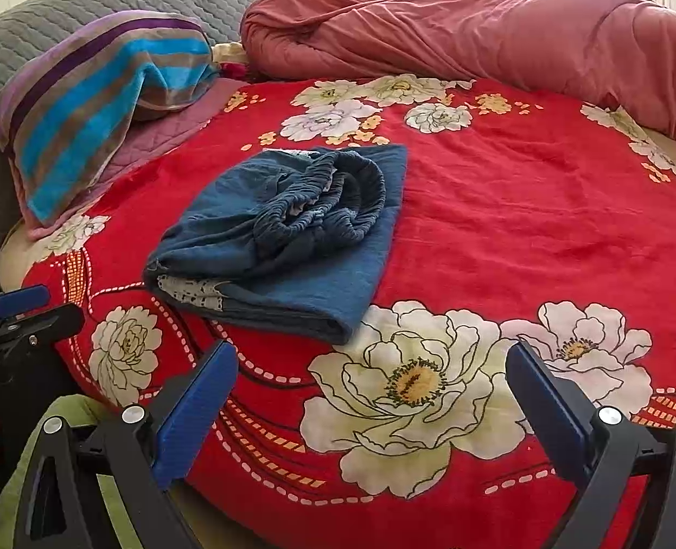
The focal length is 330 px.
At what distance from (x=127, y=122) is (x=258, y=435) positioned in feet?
2.021

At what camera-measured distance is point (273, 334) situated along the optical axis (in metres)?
0.216

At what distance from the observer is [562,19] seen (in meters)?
0.394

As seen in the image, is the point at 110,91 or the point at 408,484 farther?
the point at 110,91

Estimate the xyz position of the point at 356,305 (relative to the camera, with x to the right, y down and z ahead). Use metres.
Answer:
(0.011, 0.019, 0.203)

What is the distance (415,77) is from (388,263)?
53.5 centimetres

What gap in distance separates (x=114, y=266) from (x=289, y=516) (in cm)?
31.2

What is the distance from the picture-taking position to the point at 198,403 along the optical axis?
3.45 inches

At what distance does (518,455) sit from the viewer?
0.132 m

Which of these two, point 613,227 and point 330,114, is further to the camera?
point 330,114

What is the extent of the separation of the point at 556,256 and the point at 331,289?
0.581ft

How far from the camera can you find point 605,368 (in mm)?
145

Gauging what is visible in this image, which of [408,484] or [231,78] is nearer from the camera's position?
[408,484]

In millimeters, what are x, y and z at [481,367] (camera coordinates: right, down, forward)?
(78, 53, 168)

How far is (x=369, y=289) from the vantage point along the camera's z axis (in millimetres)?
215

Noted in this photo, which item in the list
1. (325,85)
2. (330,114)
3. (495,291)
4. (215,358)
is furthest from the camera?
(325,85)

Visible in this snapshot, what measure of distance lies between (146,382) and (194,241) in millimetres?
115

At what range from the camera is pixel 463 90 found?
1.695 feet

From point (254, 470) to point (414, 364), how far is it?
11.1cm

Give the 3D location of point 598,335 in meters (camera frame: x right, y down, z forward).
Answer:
(0.164, 0.043, 0.162)

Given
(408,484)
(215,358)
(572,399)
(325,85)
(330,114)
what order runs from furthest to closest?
(325,85)
(330,114)
(408,484)
(215,358)
(572,399)

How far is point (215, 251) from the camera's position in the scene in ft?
0.721

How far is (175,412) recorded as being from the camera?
7.6 centimetres
